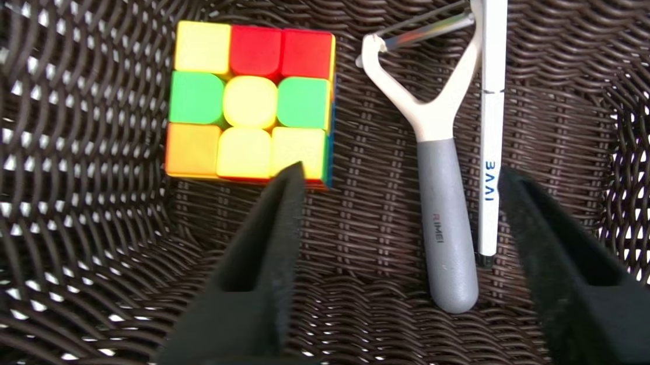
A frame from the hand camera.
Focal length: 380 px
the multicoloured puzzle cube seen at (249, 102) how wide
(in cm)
approx. 5.8 cm
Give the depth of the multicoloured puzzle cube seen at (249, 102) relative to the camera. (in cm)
approx. 13.4 cm
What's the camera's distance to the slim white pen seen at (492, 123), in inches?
approx. 6.5 in
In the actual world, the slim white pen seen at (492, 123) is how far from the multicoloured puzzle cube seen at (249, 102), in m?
approx. 0.102 m
